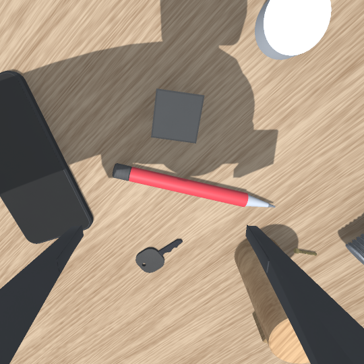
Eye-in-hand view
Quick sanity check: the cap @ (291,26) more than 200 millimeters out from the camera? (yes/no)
no

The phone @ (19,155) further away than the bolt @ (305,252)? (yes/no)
no

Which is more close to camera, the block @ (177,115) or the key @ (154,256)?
The block, it seems.

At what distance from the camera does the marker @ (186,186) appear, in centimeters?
It's about 19 centimeters away.

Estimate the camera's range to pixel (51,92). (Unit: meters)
Close to 0.17 meters.

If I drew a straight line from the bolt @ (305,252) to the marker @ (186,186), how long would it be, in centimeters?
That's roughly 14 centimeters.

